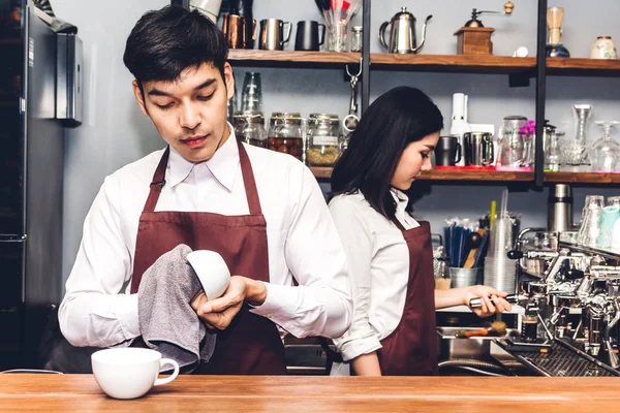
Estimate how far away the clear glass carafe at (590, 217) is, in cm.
270.7
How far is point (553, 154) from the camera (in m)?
3.188
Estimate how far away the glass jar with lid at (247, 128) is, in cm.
309.6
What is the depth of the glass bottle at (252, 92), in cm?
324.2
